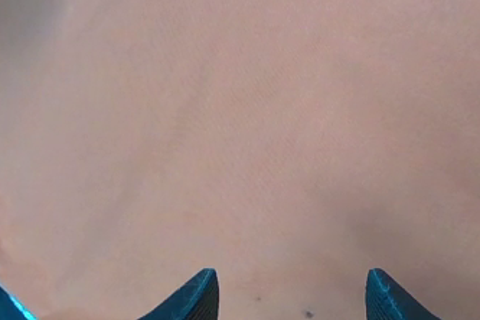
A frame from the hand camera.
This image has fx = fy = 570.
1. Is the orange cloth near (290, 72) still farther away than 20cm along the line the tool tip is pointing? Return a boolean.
False
